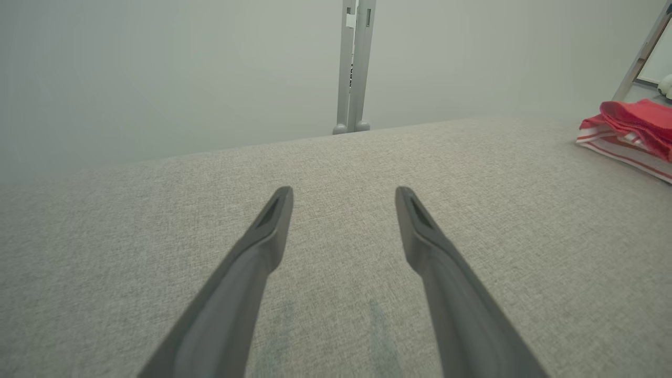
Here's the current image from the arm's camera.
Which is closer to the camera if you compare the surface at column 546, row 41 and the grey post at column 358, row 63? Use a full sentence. Out of the surface at column 546, row 41 and the grey post at column 358, row 63, closest to the camera is the grey post at column 358, row 63.
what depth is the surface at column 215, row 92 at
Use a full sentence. The estimated depth of the surface at column 215, row 92 from the camera is 522 mm.
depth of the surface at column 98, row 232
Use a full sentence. The surface at column 98, row 232 lies at roughly 172 mm from the camera.
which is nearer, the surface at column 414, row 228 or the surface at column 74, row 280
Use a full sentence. Comparing how far the surface at column 414, row 228 and the surface at column 74, row 280 are from the camera, the nearer is the surface at column 414, row 228.
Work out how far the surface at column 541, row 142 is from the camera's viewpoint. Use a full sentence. The depth of the surface at column 541, row 142 is 342 mm.
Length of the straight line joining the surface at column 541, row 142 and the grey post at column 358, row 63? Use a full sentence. The surface at column 541, row 142 and the grey post at column 358, row 63 sit about 418 mm from each other.
